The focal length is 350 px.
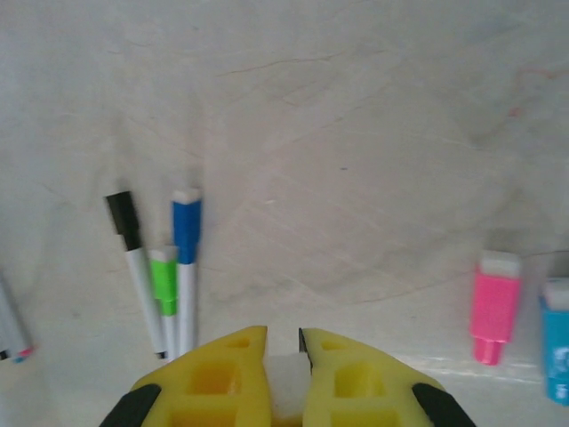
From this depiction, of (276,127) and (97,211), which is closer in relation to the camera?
(276,127)

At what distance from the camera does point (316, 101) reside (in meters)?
0.141

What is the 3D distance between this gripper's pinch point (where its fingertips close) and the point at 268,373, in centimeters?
2.0

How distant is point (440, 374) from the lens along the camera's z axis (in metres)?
0.144

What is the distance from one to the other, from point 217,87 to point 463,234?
122 millimetres

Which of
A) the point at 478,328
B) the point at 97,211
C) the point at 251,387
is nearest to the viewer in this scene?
the point at 251,387

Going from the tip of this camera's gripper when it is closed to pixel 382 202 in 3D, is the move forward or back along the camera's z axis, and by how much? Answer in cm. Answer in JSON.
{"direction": "forward", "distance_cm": 4.6}

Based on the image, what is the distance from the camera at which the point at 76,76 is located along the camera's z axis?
207mm

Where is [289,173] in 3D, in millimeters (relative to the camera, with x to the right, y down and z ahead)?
(4, -18, 155)

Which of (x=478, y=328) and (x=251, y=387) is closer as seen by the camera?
(x=251, y=387)

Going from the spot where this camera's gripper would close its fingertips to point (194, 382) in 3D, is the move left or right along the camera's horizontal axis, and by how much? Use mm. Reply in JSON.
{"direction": "left", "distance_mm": 19}

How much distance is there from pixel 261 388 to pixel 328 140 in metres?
0.103

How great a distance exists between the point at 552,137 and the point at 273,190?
10.4 centimetres

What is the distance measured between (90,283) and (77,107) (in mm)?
125

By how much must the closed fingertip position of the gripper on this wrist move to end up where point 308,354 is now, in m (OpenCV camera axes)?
(0.005, -0.005, -0.018)

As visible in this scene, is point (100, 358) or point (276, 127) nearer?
point (276, 127)

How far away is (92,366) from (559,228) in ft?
1.059

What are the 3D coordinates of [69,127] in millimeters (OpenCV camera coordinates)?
(-135, -56, 223)

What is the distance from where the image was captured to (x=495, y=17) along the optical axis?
108mm

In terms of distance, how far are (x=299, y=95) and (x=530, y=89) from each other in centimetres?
8.0

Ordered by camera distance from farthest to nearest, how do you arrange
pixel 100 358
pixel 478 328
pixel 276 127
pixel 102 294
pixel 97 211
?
pixel 100 358
pixel 102 294
pixel 97 211
pixel 276 127
pixel 478 328

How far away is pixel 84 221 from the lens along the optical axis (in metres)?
0.240

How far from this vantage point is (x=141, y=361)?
0.814 feet

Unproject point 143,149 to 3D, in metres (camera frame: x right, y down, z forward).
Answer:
(-0.077, -0.036, 0.195)

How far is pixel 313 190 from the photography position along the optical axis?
5.97 inches

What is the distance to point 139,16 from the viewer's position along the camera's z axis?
0.174m

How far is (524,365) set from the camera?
0.127 metres
